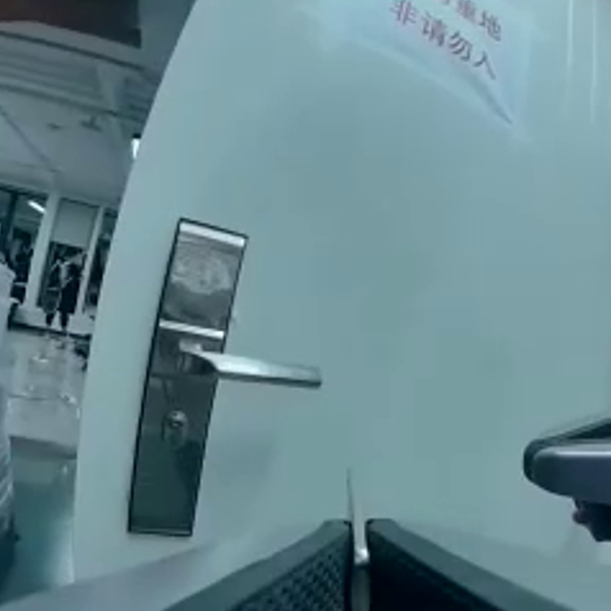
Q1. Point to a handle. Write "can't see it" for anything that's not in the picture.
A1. x=252, y=365

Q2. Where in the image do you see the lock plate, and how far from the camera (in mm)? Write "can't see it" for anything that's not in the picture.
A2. x=170, y=424, 374 mm

